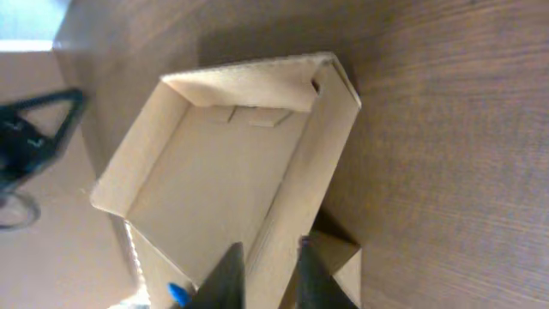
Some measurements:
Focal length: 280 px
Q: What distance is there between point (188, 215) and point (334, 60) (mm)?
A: Looks like 138 millimetres.
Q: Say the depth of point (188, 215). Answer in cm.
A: Roughly 19.4 centimetres.
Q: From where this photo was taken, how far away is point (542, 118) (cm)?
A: Somewhere near 11.5 centimetres.
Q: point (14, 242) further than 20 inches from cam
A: yep
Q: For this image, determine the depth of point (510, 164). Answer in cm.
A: Somewhere near 12.7 centimetres.
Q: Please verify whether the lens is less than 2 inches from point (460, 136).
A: nope
